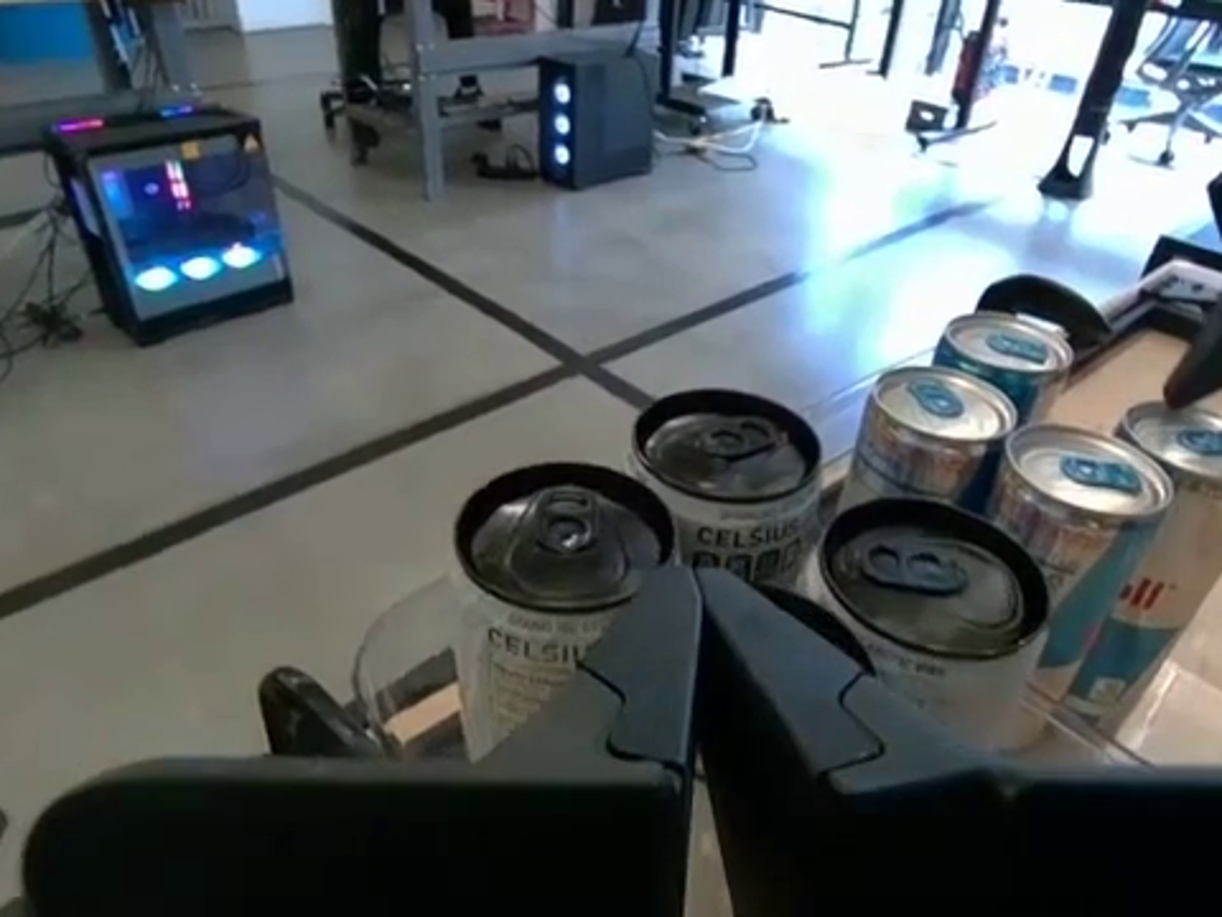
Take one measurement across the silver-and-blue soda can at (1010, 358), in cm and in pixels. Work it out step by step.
True size ≈ 5.4 cm
Edges: (955, 318), (1059, 393)
Apparent size = √((1059 − 955)² + (393 − 318)²) = 128 px
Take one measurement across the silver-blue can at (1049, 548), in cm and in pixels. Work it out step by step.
True size ≈ 4.9 cm
Edges: (991, 515), (1119, 589)
Apparent size = √((1119 − 991)² + (589 − 515)²) = 148 px
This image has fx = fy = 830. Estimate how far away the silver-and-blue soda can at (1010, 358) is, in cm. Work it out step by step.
Depth = focal length × true size / apparent size = 830 × 5.4 / 128 = 35.0 cm
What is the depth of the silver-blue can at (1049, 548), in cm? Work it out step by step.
Depth = focal length × true size / apparent size = 830 × 4.9 / 148 = 27.5 cm
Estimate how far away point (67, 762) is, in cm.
123.3
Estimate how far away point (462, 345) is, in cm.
230.7
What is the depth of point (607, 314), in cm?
249.1
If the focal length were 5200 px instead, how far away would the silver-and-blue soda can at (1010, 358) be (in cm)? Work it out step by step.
Depth = focal length × true size / apparent size = 5200 × 5.4 / 128 = 219.4 cm
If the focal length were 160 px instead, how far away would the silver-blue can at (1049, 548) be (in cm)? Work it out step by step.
Depth = focal length × true size / apparent size = 160 × 4.9 / 148 = 5.3 cm
